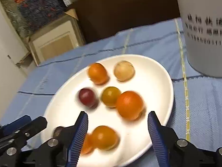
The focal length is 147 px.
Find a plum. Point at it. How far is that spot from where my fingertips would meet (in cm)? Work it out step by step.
Where the fingertips would meet: at (119, 118), depth ≈ 12.9 cm
Plum: at (87, 97), depth ≈ 26.2 cm
Ahead = object depth − fingertip depth = 26.2 − 12.9 = 13.3 cm
Right of the fingertips ≈ -5.8 cm
Down from the fingertips ≈ 0.0 cm
Straight-line distance = √(ahead² + right² + down²) = √(13.3² + (-5.8)² + 0.0²) = 14.5 cm
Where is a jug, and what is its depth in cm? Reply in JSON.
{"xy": [210, 10], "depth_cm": 15.8}
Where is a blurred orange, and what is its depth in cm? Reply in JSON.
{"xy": [130, 105], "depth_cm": 20.3}
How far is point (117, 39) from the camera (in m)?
0.474
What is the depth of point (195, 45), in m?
0.222
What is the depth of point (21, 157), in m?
0.063
